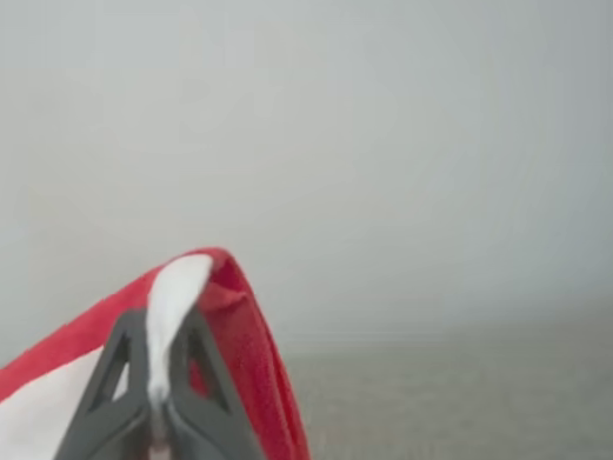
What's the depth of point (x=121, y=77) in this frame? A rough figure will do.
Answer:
45 centimeters
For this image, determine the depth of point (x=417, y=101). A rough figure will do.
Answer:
46 centimeters
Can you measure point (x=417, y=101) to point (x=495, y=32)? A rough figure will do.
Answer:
6 centimeters
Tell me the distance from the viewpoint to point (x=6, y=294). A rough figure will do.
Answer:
52 centimeters
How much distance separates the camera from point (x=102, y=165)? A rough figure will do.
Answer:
47 centimeters
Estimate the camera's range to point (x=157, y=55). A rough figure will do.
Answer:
45 centimeters
